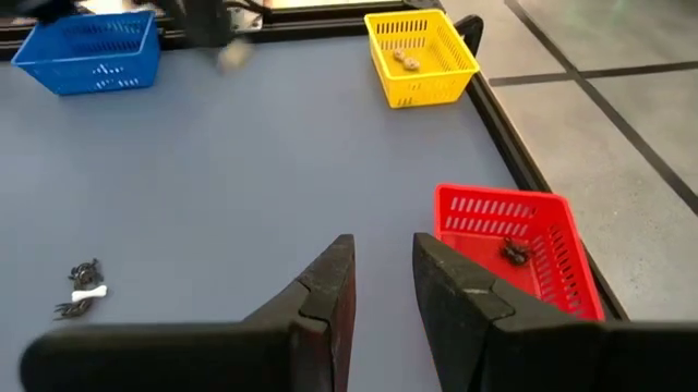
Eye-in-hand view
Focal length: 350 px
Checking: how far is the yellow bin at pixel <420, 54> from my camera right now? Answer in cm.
52.8 cm
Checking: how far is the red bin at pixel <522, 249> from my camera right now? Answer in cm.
32.4 cm
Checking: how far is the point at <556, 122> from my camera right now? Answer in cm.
160.6 cm
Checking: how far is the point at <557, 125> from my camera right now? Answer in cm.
159.0 cm
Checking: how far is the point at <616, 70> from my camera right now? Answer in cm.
185.9 cm
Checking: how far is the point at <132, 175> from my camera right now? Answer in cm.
39.2 cm
